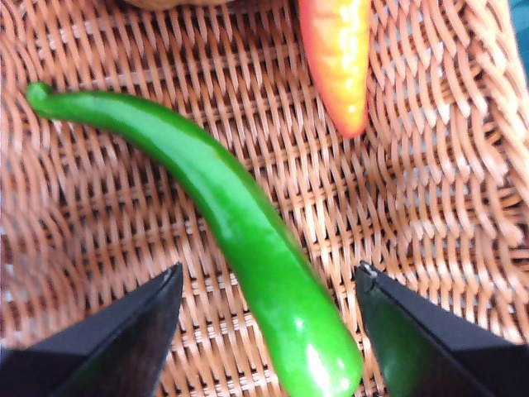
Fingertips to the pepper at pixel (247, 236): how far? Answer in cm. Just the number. 1.6
